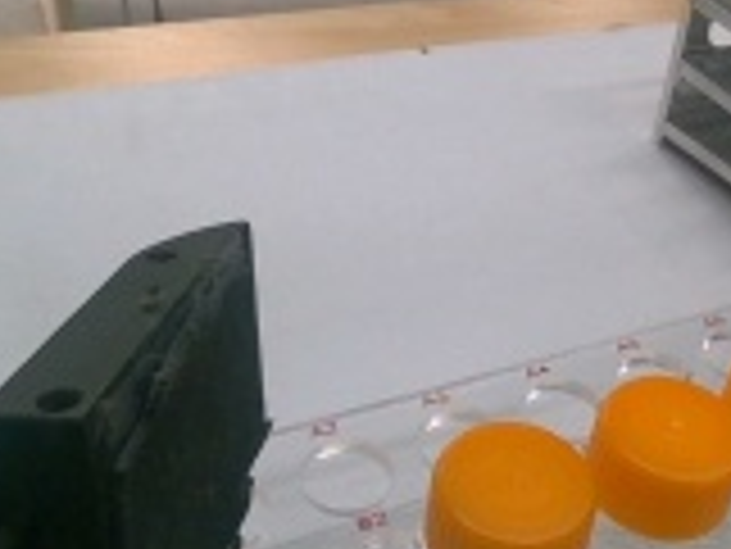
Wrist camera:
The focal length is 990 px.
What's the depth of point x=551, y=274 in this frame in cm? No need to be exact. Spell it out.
thirty-five centimetres
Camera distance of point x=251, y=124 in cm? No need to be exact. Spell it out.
forty-three centimetres
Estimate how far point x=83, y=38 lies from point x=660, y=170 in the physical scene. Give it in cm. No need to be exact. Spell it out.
thirty centimetres
